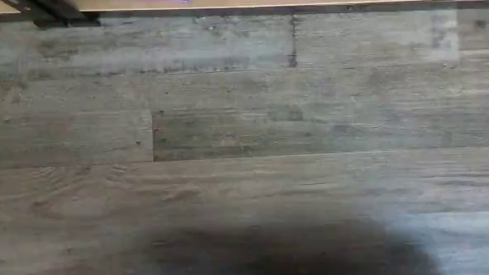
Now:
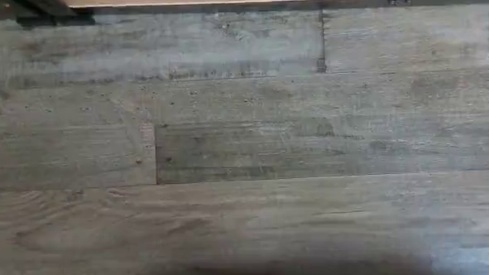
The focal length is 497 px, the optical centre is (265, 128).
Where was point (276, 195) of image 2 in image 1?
[255, 170]
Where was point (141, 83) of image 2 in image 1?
[140, 75]
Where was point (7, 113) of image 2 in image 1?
[26, 101]
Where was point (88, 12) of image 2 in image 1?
[94, 15]
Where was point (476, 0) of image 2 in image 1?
[421, 7]
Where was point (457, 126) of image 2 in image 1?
[405, 112]
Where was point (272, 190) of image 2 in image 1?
[251, 166]
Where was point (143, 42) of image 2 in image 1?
[142, 41]
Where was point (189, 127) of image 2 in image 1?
[181, 113]
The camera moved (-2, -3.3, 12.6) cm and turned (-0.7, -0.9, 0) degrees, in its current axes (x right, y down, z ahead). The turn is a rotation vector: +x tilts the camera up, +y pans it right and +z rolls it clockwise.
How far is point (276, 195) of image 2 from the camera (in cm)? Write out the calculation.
In image 1: (255, 170)
Lens distortion: small
With the camera's turn undone = (255, 170) rotated by (0.7, 0.9, 0) degrees = (263, 164)
Shift in y = 164 - 195 = -31 px
Pixels from centre = 164 - 128 = 36 px
Depth = (focal length · move down - pixels from centre · move ahead) / shift = (497 · (-3.3) - 36 · 12.6) / (-31) = (-1640.1 - 453.6) / (-31) = -2093.7 / (-31) = 67.5 cm
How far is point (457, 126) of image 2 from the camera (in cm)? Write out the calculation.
In image 1: (405, 112)
Lens distortion: small
With the camera's turn undone = (405, 112) rotated by (0.7, 0.9, 0) degrees = (414, 106)
Shift in x = 414 - 457 = -43 px
Pixels from centre = 414 - 265 = 149 px
Depth = (focal length · move right - pixels from centre · move ahead) / shift = (497 · (-2) - 149 · 12.6) / (-43) = (-994 - 1877.4) / (-43) = -2871.4 / (-43) = 66.8 cm
